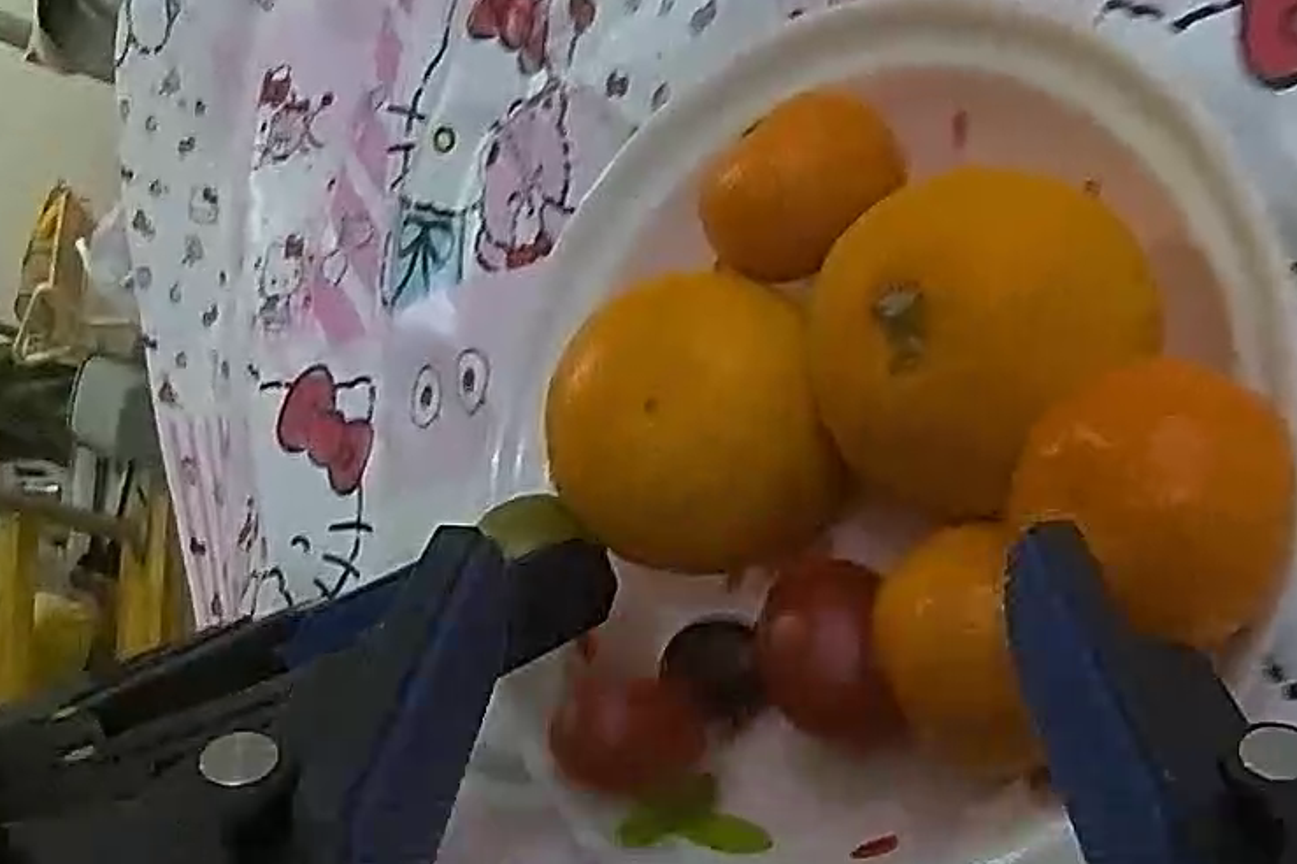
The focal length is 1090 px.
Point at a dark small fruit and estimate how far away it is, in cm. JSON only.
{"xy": [711, 654], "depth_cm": 22.0}
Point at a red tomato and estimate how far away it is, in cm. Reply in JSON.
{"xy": [818, 669], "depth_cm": 19.2}
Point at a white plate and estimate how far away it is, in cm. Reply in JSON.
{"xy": [974, 83], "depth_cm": 21.7}
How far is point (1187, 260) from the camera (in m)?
0.174
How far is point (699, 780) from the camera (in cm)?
21.6
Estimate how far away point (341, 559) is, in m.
0.326
